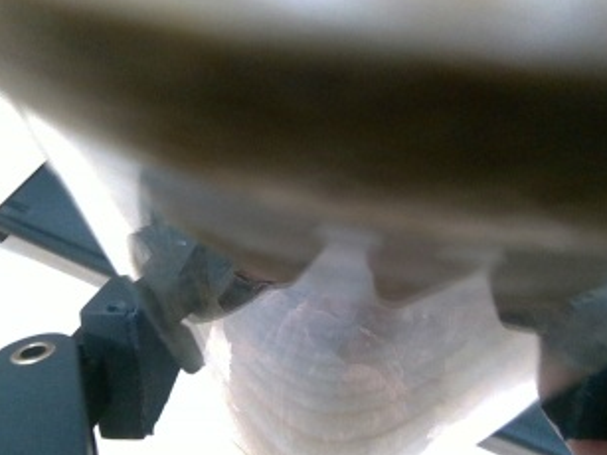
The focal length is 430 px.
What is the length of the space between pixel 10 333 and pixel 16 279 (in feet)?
0.091

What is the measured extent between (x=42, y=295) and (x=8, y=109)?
0.148m

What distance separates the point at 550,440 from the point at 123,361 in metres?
0.166

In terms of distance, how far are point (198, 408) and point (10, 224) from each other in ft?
0.429

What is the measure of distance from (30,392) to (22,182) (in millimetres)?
211

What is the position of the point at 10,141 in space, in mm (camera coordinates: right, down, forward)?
(-179, -53, 261)

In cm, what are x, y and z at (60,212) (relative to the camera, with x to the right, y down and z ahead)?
(-12.3, -0.8, 21.7)

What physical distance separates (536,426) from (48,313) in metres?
0.215

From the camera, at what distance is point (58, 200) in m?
0.222

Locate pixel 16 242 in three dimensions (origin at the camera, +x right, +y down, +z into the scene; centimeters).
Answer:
(-14.8, 0.8, 22.1)

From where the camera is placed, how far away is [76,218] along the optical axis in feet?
0.707

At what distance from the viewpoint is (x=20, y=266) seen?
0.213 metres

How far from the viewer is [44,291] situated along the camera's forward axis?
0.204 metres

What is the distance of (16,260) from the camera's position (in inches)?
8.44

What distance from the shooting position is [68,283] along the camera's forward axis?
0.208 metres

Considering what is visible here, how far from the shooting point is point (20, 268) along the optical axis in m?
0.212

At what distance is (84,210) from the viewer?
0.219 meters

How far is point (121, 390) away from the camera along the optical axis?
71 mm
